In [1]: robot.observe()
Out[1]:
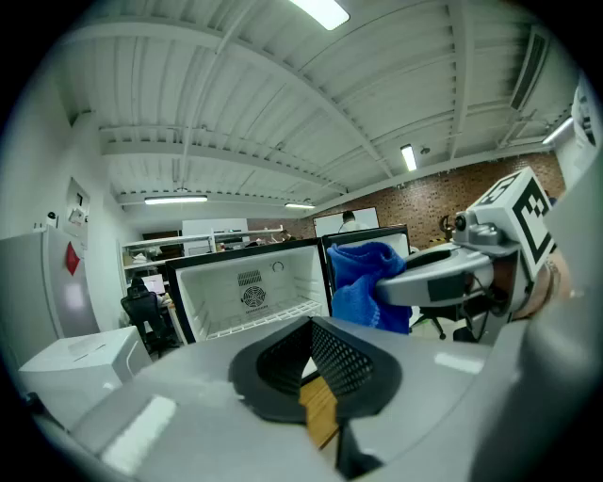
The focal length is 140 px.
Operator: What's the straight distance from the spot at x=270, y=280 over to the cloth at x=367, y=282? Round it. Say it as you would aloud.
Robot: Fifty centimetres.
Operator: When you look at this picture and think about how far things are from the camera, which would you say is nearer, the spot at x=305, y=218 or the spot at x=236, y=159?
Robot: The spot at x=236, y=159.
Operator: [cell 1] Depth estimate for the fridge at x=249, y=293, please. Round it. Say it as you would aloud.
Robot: Fifty-one centimetres.
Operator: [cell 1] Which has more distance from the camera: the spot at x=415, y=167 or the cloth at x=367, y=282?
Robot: The spot at x=415, y=167.
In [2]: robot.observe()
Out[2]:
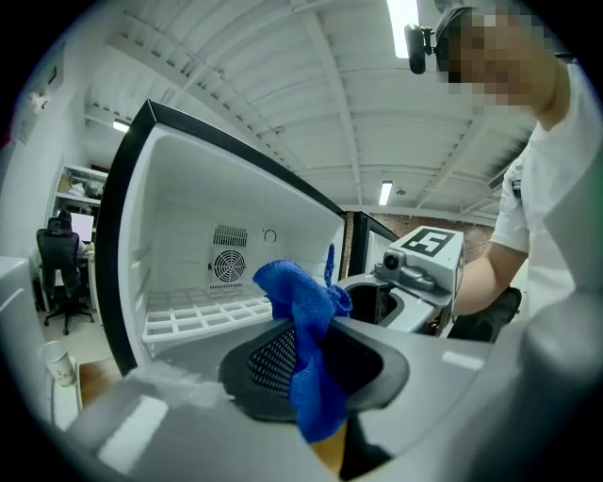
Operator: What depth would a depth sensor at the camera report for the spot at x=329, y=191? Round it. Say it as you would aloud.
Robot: Three hundred ninety-three centimetres.
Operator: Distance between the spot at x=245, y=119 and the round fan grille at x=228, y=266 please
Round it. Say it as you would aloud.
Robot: Two hundred forty-three centimetres.
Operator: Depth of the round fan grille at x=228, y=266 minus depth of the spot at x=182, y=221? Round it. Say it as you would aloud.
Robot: Eight centimetres.
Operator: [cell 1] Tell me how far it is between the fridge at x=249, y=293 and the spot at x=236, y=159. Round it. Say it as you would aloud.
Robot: Two hundred thirty-three centimetres.
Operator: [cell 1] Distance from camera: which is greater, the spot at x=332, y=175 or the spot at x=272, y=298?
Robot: The spot at x=332, y=175.
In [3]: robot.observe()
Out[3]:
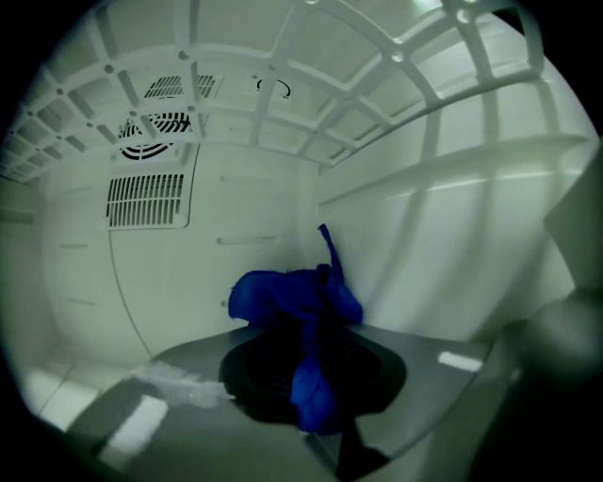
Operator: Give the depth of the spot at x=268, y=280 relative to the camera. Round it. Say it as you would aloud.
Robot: Nine centimetres.
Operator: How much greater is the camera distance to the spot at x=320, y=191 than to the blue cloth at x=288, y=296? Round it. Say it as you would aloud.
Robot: Four centimetres.
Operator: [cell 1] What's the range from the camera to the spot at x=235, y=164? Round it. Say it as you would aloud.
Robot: Two hundred four centimetres.
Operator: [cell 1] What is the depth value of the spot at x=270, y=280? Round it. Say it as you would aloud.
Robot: Fifty-six centimetres.
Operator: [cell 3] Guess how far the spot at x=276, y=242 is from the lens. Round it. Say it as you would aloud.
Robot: Fourteen centimetres.
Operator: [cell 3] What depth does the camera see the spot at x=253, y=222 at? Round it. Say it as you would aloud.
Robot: Thirteen centimetres.
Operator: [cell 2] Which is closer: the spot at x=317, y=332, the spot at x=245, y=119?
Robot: The spot at x=317, y=332.
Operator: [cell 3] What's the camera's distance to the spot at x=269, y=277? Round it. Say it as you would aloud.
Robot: Ten centimetres.
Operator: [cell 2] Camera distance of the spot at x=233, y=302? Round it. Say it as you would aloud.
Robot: Twenty-two centimetres.
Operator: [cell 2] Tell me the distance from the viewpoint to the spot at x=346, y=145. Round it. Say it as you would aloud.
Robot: Two hundred two centimetres.
